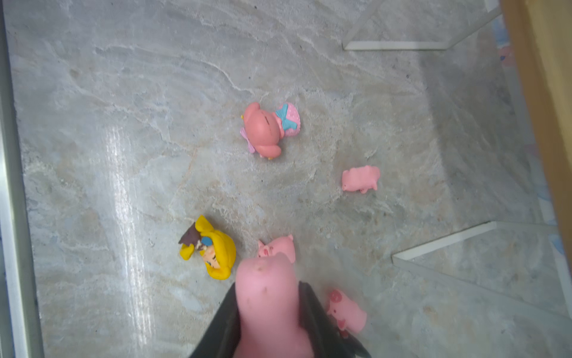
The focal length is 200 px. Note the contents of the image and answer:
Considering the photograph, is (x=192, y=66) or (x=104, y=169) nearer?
(x=104, y=169)

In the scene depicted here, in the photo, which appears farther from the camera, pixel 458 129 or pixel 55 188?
pixel 458 129

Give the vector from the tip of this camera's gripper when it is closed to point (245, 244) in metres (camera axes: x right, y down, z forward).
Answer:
(-0.032, 0.018, 0.131)

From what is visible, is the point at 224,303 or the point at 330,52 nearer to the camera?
the point at 224,303

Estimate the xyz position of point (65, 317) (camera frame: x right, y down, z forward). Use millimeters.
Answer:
(-189, 118, 182)

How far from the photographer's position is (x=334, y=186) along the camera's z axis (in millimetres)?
260

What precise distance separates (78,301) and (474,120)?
572 mm

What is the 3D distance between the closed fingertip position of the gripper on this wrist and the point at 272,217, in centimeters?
14.2

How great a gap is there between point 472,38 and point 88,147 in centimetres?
59.2

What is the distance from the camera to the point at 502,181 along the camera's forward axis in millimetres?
336

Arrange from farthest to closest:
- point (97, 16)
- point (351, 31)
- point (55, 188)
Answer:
point (351, 31), point (97, 16), point (55, 188)

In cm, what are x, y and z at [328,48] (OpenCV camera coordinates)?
(7.6, -17.0, 27.9)

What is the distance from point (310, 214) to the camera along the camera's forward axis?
0.815 feet

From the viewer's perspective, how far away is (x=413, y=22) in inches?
12.70

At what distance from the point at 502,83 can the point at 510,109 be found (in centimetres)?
4.6

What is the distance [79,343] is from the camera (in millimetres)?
182

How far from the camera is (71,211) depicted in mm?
191

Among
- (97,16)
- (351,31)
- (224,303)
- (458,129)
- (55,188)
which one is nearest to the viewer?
(224,303)

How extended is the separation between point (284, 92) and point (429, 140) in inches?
9.27

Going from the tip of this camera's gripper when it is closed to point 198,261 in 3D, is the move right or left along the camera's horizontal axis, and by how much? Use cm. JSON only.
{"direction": "left", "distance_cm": 8.0}

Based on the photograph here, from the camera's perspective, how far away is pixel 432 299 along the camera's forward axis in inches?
11.04

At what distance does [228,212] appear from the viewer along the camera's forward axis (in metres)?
0.225

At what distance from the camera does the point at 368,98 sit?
28.6 centimetres

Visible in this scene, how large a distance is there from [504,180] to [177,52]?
0.528m

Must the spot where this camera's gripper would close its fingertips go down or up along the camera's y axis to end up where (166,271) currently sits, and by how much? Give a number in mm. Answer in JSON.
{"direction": "down", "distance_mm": 38}

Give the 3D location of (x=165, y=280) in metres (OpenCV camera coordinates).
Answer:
(-0.109, 0.096, 0.204)

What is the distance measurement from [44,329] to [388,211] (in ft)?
1.261
